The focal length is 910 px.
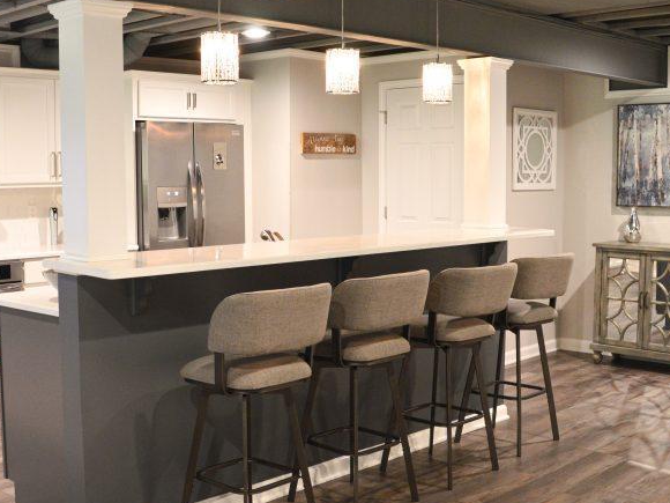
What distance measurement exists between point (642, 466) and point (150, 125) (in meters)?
3.98

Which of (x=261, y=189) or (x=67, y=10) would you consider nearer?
(x=67, y=10)

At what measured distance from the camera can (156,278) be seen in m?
3.71

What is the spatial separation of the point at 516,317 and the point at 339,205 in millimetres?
2763

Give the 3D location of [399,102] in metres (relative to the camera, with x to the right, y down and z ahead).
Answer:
(0.50, -1.16, 7.20)

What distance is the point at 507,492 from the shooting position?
433 cm

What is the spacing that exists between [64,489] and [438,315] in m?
1.96

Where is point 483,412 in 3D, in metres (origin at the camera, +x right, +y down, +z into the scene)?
(0.73, 0.80, 4.58)

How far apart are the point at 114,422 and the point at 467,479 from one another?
5.95 feet

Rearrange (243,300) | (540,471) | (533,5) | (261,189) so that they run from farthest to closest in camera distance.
(261,189) > (533,5) > (540,471) > (243,300)

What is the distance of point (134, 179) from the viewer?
261 inches

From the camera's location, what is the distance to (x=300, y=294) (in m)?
3.45

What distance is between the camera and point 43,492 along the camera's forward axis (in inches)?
150

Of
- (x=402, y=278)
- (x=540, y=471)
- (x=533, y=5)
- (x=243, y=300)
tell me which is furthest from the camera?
(x=533, y=5)

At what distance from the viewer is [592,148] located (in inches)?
301

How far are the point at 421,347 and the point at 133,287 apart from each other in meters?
1.57

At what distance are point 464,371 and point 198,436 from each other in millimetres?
2254

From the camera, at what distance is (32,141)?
630 cm

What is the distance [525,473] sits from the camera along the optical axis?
4611 mm

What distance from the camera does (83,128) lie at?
11.5 feet

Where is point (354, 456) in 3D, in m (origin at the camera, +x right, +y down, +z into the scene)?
(0.08, 0.86, 3.84)

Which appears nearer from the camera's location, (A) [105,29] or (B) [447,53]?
(A) [105,29]
